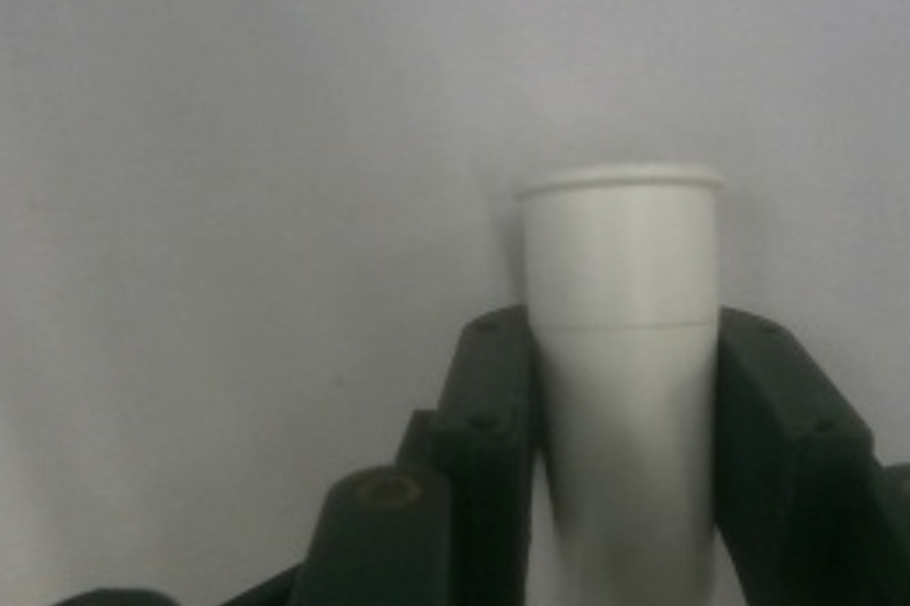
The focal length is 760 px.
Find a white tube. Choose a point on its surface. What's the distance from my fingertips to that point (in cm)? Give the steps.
Where the fingertips would meet: at (612, 359), depth ≈ 11.2 cm
White tube: at (621, 232), depth ≈ 7.2 cm
Ahead = object depth - fingertip depth = 7.2 - 11.2 = -4.0 cm
Right of the fingertips ≈ -0.2 cm
Down from the fingertips ≈ -1.4 cm
Distance = √(ahead² + right² + down²) = √((-4.0)² + (-0.2)² + (-1.4)²) = 4.2 cm
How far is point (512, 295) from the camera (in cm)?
11.0
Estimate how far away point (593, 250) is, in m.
0.07
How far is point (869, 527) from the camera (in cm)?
6.4
